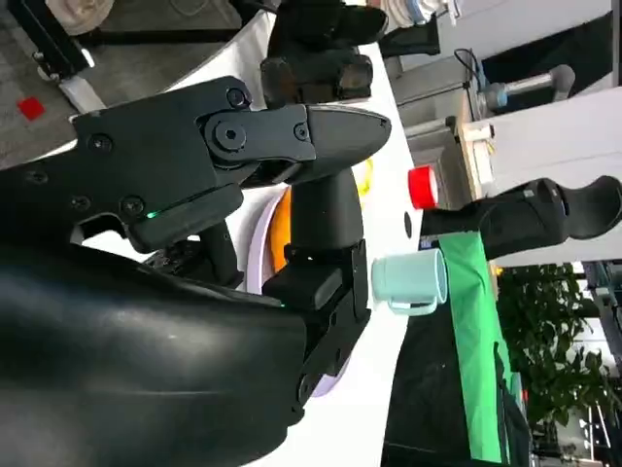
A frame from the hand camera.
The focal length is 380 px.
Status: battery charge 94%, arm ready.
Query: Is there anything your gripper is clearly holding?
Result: Nothing clearly visible in its grip
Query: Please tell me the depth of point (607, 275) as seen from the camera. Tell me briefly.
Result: Point (607, 275) sits about 4.16 metres away.
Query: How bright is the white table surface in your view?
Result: The white table surface looks very bright and washed out.
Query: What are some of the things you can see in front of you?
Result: Light blue mug, red-and-white item, purple dish, green cloth, plant
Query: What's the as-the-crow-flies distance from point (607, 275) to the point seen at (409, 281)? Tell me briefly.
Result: ~4.80 metres
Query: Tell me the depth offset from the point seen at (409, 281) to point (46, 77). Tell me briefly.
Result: Point (46, 77) sits 0.26 metres further back.
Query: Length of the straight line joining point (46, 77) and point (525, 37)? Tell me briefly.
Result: Roughly 2.45 metres.
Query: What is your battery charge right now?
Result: 94%
